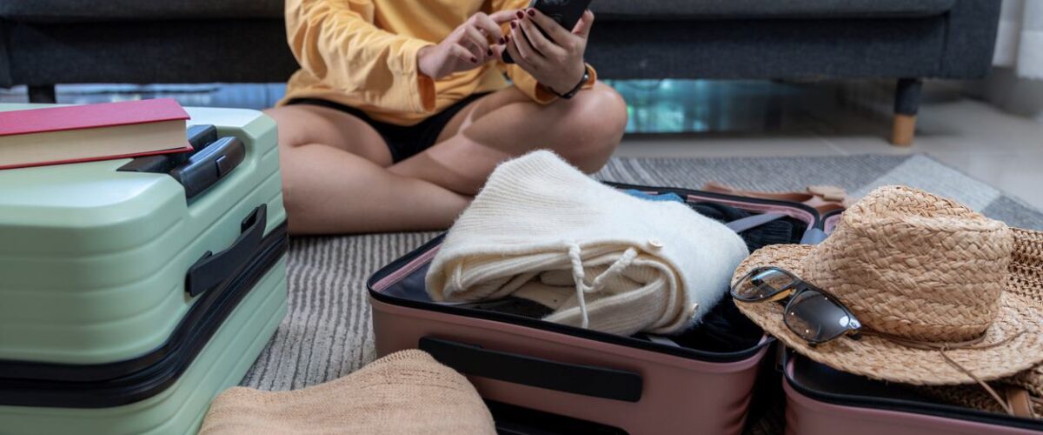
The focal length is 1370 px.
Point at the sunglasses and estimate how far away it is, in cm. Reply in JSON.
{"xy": [800, 305], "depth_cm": 136.5}
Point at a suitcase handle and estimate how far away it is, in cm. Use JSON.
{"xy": [536, 371], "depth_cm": 142.4}
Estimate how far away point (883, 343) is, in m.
1.368
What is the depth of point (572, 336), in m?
1.400
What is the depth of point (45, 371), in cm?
128.3
